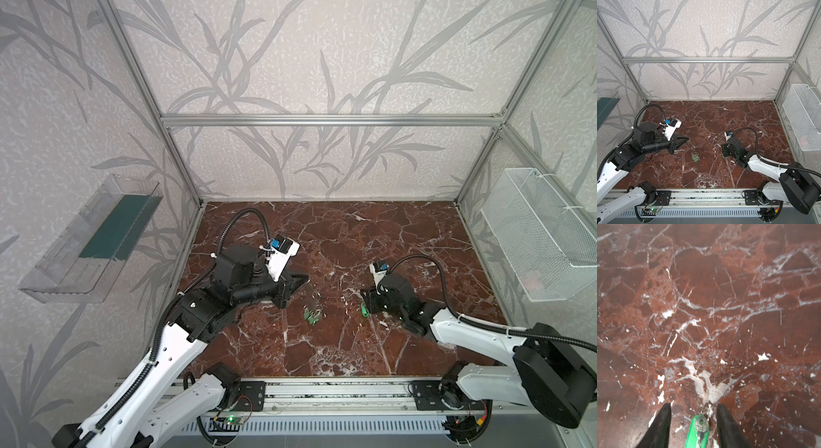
less depth (the spot at pixel <789, 267> vs the green tag near <691, 437>) ... the green tag near <691, 437>
less depth (the spot at pixel <682, 318> vs the spot at pixel <801, 238>) ... the spot at pixel <682, 318>
less depth (the spot at pixel <610, 337> vs the spot at pixel <811, 418>) ... the spot at pixel <811, 418>
less depth (the spot at pixel <695, 409> vs the spot at pixel <606, 329>) ... the spot at pixel <695, 409>
